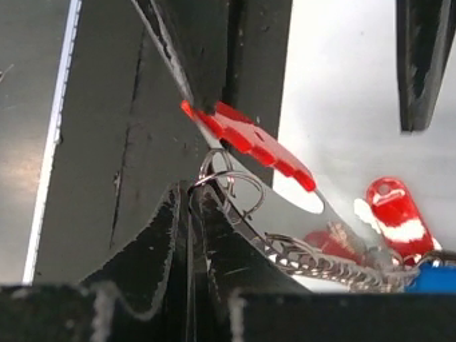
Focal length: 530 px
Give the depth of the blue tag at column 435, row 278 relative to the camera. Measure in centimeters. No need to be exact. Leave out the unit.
27
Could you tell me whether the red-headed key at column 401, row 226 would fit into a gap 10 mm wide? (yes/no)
No
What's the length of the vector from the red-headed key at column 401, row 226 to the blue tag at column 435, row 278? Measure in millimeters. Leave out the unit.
31
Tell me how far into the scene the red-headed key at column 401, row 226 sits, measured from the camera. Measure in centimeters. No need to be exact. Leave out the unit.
28
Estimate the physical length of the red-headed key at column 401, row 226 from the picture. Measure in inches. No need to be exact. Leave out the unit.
2
